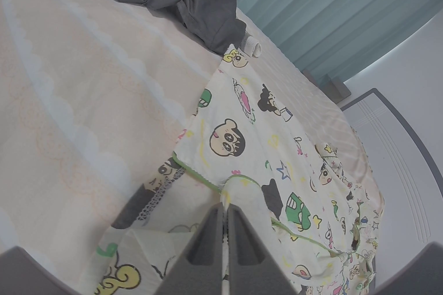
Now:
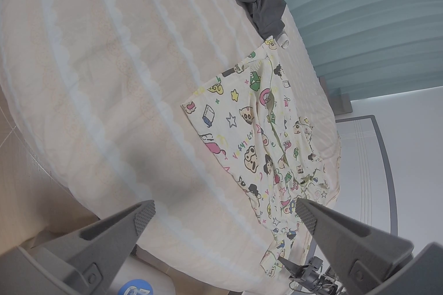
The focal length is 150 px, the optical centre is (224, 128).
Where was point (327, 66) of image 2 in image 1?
[307, 56]
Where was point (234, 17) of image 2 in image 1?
[145, 38]
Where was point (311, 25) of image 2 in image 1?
[274, 20]
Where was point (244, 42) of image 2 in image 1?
[177, 79]
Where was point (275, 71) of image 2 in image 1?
[262, 105]
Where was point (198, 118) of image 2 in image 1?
out of view
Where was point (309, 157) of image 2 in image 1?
[348, 197]
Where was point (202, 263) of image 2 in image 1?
out of view
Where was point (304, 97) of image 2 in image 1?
[306, 109]
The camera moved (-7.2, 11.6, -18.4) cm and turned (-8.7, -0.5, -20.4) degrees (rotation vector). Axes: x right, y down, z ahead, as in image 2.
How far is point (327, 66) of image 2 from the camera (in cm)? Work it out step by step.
Same point in image 1: (307, 56)
Lens distortion: too large to triangulate
Depth by eye ~ 132.0 cm
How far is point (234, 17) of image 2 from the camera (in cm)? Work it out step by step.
Same point in image 1: (145, 38)
Lens distortion: too large to triangulate
Depth by eye ~ 31.9 cm
